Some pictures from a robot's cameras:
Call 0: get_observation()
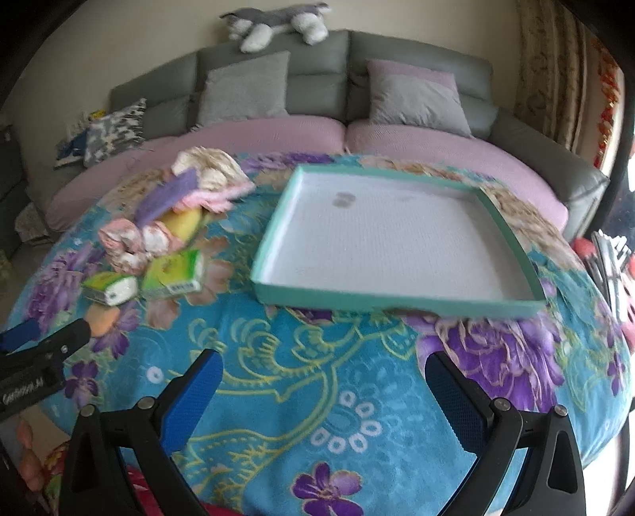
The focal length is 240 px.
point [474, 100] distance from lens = 30.2 inches
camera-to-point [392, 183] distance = 13.3 inches
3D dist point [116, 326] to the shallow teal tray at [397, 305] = 10.9 inches
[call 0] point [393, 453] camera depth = 4.9 inches
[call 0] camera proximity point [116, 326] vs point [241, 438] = point [241, 438]
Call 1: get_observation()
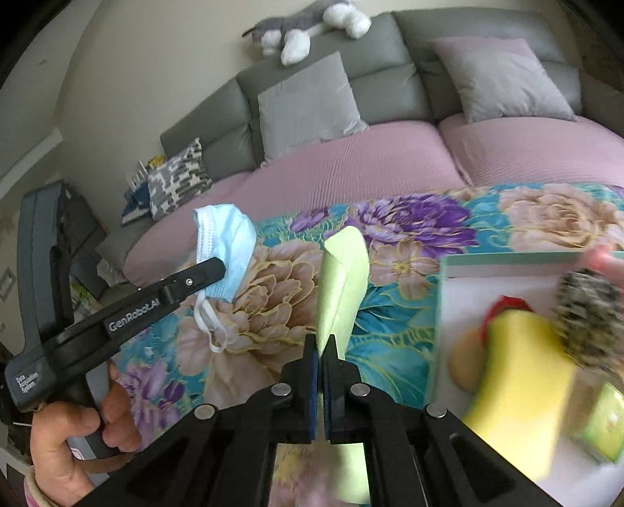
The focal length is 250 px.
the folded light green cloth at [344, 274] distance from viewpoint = 4.7 inches
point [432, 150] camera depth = 19.1 inches
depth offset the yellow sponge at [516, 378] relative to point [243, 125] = -39.8 inches
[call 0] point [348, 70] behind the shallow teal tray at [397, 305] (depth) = 24.2 inches
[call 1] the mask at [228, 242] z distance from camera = 7.6 inches
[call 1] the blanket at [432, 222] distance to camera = 11.4 inches
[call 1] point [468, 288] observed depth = 7.7 inches
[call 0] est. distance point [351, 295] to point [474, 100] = 50.4 inches
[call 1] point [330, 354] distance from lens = 3.9 inches
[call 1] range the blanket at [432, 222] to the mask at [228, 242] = 9.6 inches
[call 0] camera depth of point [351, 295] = 7.5 inches
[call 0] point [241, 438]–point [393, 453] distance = 3.9 inches
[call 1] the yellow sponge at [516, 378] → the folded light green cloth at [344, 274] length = 4.4 inches
